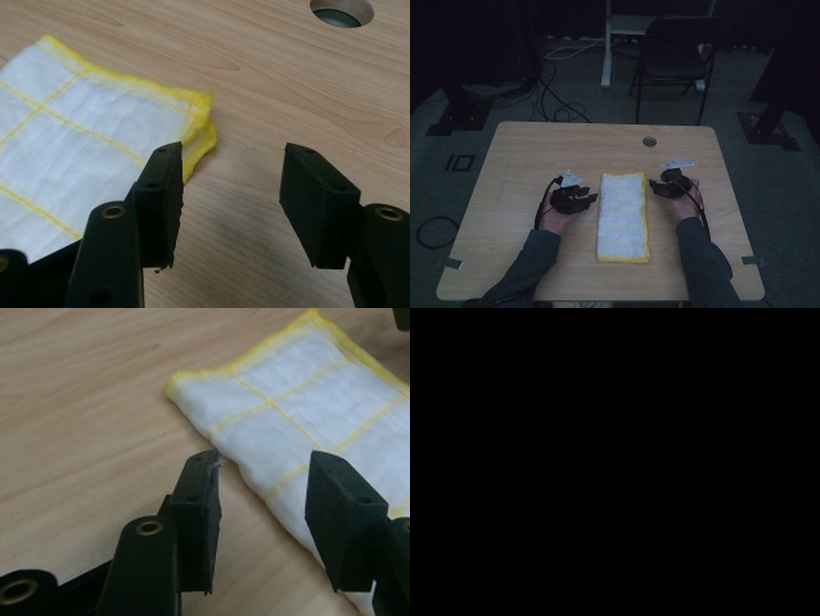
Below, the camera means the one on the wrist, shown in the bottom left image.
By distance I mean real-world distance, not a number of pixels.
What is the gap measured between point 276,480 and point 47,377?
0.493 feet

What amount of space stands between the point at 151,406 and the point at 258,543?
4.01 inches

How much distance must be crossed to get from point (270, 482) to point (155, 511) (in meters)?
0.057

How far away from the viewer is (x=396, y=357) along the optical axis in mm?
243

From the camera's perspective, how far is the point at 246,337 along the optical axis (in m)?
0.240

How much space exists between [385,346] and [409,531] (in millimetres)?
240

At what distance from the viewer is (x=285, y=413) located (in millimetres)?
181

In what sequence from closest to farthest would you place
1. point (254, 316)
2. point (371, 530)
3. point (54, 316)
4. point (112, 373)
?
point (371, 530)
point (112, 373)
point (54, 316)
point (254, 316)

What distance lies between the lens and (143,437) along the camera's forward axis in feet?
0.586

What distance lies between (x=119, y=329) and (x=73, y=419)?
89mm

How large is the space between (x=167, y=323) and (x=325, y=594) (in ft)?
0.696

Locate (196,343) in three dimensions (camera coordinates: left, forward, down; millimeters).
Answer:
(6, 231, -85)

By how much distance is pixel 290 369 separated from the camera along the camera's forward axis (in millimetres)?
205

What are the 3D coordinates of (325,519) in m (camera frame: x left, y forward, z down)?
(-0.033, 0.083, 0.016)

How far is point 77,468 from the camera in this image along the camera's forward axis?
16.5cm

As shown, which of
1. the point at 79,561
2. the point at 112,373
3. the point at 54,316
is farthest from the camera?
the point at 54,316

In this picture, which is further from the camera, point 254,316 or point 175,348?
point 254,316

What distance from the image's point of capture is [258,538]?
148mm

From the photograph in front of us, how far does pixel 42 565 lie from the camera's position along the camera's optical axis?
13.6 cm

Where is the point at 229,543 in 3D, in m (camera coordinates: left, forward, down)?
(-0.012, 0.146, 0.038)

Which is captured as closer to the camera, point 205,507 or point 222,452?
point 205,507

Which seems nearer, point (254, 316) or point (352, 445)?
point (352, 445)

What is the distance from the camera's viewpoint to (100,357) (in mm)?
215
